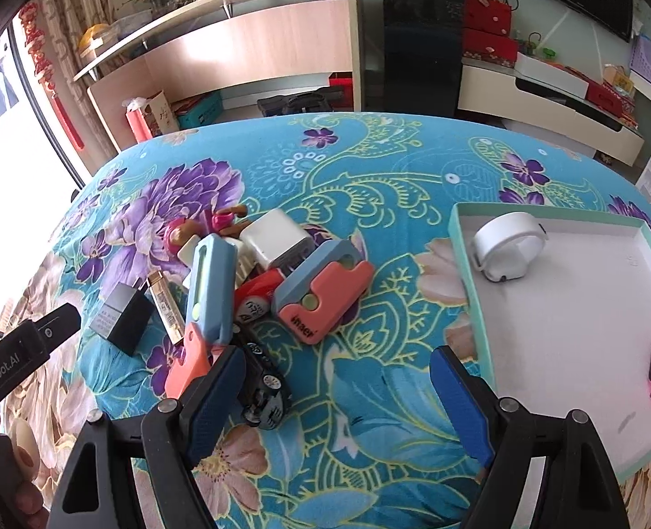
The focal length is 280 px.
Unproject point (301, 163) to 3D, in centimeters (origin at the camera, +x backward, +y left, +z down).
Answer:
(-28.1, 2.6, -10.8)

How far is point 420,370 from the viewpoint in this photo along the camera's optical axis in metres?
0.154

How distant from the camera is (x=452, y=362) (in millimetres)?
91

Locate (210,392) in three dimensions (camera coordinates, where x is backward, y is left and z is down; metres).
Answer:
(-0.078, 0.038, 0.042)

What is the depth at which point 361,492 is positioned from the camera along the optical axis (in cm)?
11.4

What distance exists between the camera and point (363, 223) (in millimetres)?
230

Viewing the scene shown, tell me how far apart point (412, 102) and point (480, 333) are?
120.0cm

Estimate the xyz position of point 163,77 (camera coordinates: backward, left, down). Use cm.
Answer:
(-112.3, 95.1, -109.7)

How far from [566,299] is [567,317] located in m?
0.017

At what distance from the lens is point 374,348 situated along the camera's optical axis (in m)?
0.168

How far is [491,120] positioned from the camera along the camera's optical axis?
44.38 inches

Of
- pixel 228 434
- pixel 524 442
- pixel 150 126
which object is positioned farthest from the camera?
pixel 150 126

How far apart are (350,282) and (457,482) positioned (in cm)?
14.6

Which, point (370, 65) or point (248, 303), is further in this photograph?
point (370, 65)

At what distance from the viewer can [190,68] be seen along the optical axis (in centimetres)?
110.1

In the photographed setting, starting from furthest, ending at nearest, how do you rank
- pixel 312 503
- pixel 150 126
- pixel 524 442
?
pixel 150 126 > pixel 312 503 > pixel 524 442

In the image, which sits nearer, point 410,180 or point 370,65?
point 410,180

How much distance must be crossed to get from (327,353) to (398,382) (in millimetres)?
49

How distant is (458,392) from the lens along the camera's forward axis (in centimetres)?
7.9

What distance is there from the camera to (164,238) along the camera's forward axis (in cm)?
20.8

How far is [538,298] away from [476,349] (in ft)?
0.238

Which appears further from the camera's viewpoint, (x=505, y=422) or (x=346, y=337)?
(x=346, y=337)
